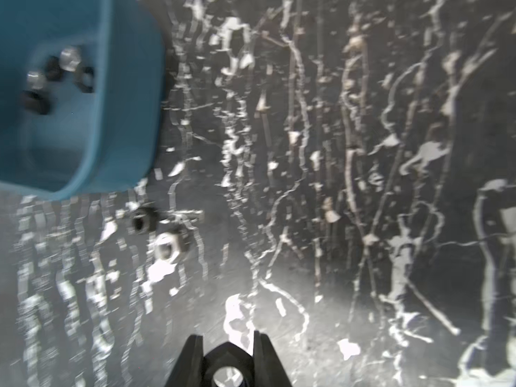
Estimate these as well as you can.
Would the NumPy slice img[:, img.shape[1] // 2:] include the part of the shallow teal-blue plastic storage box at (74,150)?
no
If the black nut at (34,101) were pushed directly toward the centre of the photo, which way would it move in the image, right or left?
right
